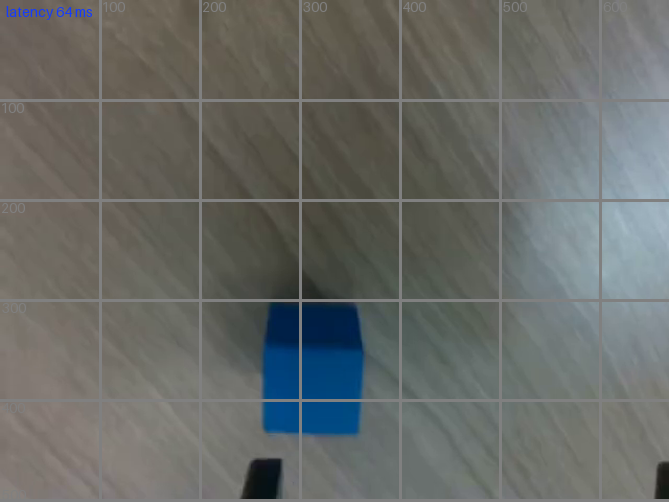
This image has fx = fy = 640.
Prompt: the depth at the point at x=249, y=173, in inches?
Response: 6.6 inches

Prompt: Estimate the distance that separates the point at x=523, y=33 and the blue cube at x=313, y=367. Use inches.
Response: 3.8 inches

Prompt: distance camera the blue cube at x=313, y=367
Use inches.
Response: 6.3 inches

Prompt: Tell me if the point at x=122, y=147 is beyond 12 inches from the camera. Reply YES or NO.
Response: NO

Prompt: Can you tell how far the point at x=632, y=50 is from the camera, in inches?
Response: 6.3 inches

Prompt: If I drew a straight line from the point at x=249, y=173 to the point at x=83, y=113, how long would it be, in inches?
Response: 1.7 inches

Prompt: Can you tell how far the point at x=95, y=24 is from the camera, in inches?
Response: 6.0 inches

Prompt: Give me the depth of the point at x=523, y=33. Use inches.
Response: 6.2 inches

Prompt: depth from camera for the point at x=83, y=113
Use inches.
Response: 6.3 inches

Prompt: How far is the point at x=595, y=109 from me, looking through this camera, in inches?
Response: 6.5 inches

